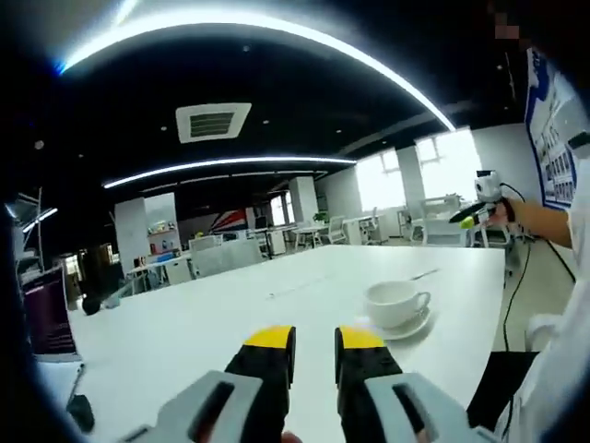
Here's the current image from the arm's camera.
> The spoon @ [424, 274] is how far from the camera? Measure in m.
0.51 m
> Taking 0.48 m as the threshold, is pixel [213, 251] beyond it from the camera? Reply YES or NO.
YES
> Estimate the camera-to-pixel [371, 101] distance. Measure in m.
2.39 m
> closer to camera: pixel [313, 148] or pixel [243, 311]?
pixel [243, 311]
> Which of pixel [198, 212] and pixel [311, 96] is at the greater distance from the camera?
pixel [198, 212]
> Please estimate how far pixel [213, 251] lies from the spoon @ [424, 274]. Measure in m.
1.17 m
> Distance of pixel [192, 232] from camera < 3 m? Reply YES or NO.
NO
